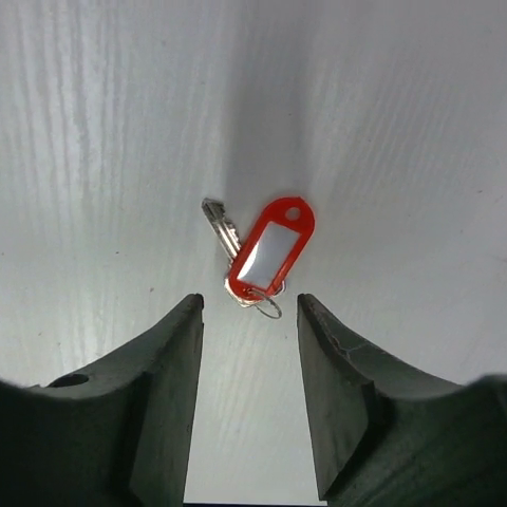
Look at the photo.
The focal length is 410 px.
How wide must the gripper open to fit around the red-tagged key at pixel (280,235)? I need it in millimeters.

22 mm

what depth is the red-tagged key at pixel (280,235) at
I need it in millimeters.

164 mm

